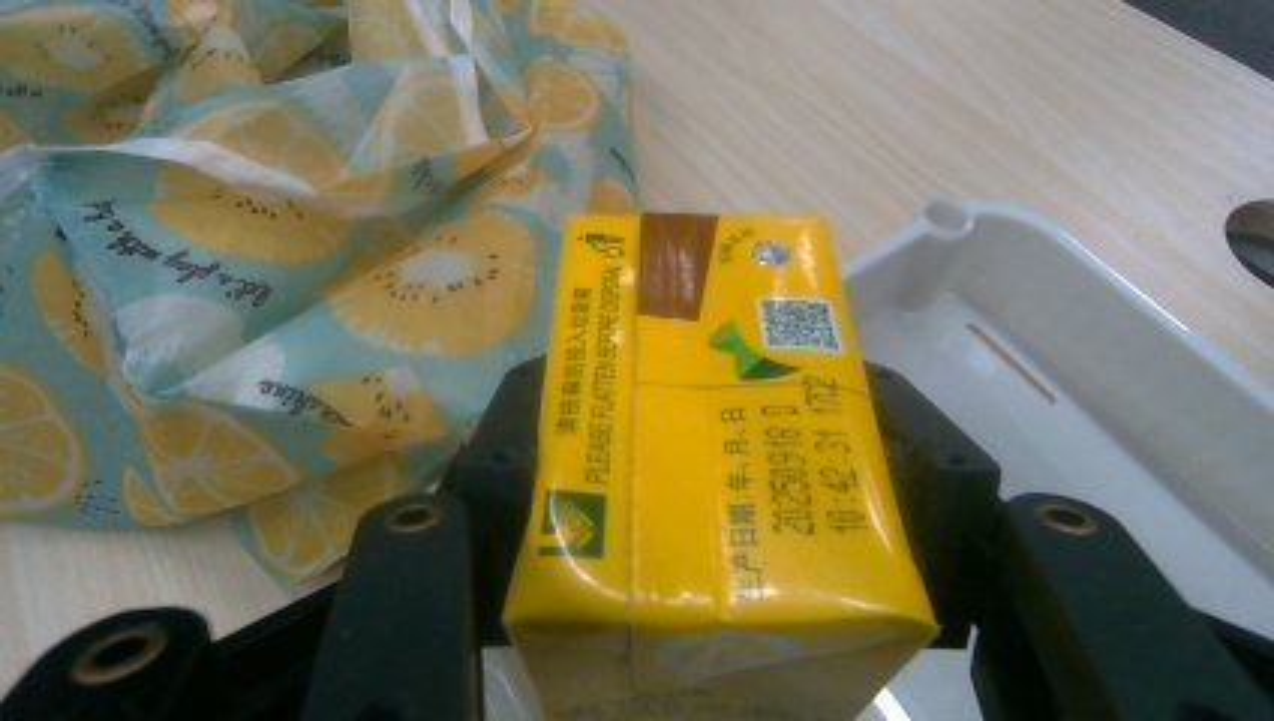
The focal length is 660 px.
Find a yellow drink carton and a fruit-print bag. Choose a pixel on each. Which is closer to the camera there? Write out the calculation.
Yellow drink carton: pixel (719, 602), depth ≈ 6.7 cm
Fruit-print bag: pixel (298, 169), depth ≈ 15.7 cm
Depths: 6.7 < 15.7
Closer to the camera: yellow drink carton
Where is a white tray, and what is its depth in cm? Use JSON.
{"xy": [1122, 422], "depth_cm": 19.4}
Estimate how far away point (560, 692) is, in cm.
8.2
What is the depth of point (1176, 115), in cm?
26.9
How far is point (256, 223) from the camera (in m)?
0.153
